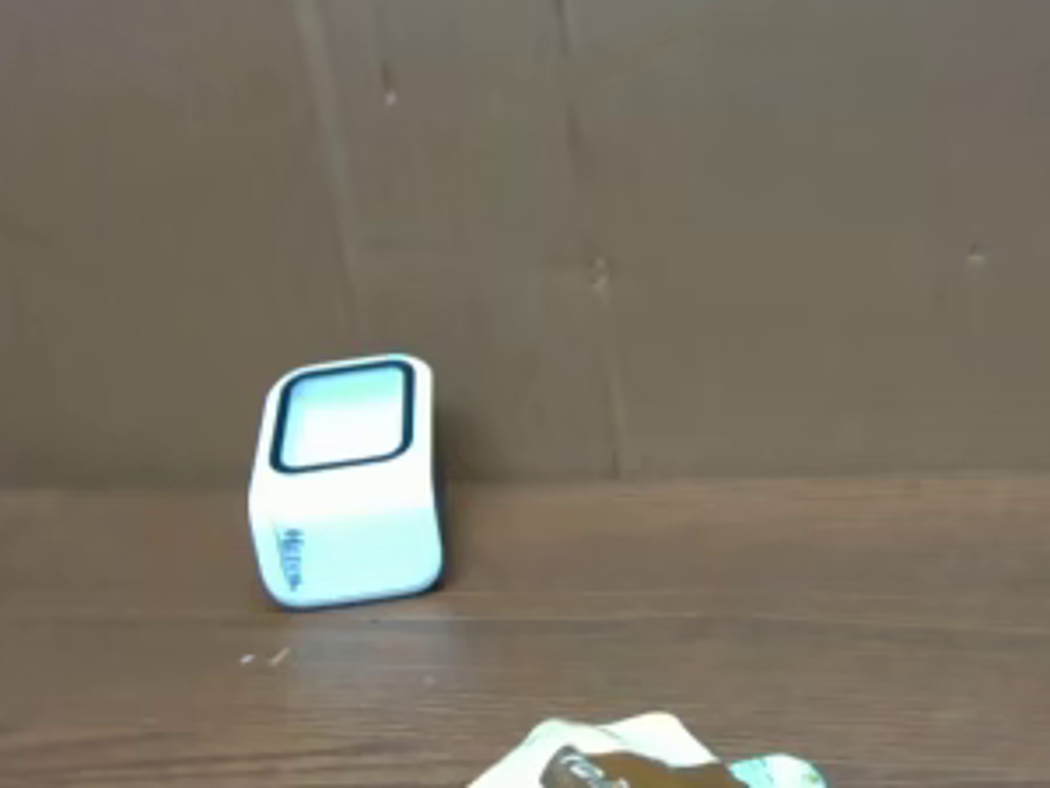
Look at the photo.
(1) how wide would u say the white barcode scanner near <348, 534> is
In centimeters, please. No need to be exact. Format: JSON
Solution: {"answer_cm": 9}
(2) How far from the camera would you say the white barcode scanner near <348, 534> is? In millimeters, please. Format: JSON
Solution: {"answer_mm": 546}
